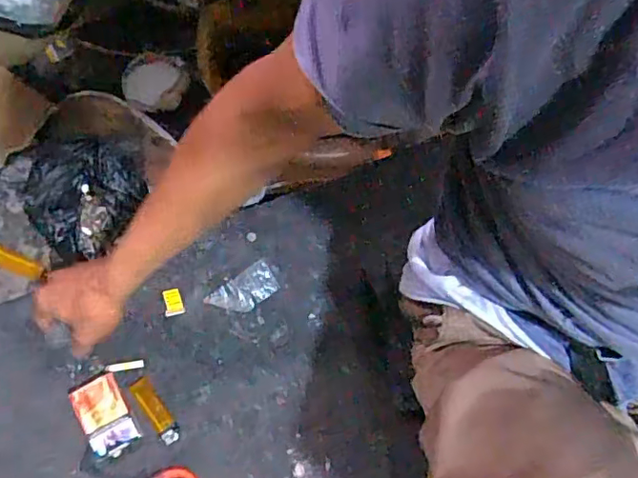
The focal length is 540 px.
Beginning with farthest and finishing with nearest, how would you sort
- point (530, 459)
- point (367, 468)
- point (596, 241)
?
point (367, 468) > point (530, 459) > point (596, 241)

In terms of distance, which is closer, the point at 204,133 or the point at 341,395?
the point at 204,133

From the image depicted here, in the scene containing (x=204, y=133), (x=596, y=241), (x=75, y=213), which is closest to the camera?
(x=596, y=241)

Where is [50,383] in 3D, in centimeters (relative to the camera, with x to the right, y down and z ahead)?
(-32.0, 17.2, 64.6)

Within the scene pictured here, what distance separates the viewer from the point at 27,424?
0.629 m

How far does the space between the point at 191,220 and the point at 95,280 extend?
12.2 centimetres

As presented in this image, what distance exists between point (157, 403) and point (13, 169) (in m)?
0.331

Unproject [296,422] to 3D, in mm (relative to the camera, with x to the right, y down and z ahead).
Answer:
(-29, 229, 677)

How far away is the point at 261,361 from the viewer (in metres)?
0.689

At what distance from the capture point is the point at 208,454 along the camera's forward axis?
651 millimetres

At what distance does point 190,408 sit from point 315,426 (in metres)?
0.155

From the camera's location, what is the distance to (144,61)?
2.375ft

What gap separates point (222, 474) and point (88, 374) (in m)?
0.198

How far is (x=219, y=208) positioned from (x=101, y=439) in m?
0.351

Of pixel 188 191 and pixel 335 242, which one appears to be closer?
pixel 188 191

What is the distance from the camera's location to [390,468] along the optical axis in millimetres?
678

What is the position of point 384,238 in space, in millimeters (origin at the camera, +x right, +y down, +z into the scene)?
(85, -1, 703)

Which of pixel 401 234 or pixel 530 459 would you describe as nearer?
pixel 530 459

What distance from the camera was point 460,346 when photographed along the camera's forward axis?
0.455 meters

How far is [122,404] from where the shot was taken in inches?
25.07

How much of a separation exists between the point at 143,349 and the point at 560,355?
467 mm

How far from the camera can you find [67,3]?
2.280ft

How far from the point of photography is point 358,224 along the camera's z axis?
69.9cm
